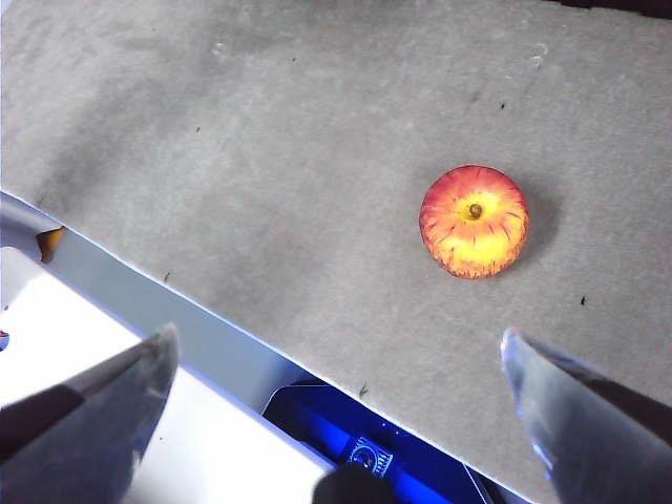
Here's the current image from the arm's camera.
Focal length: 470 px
the depth at the spot at pixel <11, 187>? 573mm
the spot at pixel <426, 415> or the spot at pixel <247, 214> nearer to camera the spot at pixel <426, 415>
The spot at pixel <397, 168> vs the spot at pixel <206, 133>, which is nearer the lens? the spot at pixel <397, 168>
Which object lies further away from the lens, the spot at pixel <58, 137> or the spot at pixel <19, 344>? the spot at pixel <58, 137>
What's the as-the-crow-flies distance from the spot at pixel <426, 415> to the spot at pixel <58, 137>? 533mm
how far is it the spot at pixel <247, 214> to the spot at pixel <11, 187> 345mm
Could you work out the distance between the spot at pixel <397, 168> and the spot at pixel <206, 133>? 214mm
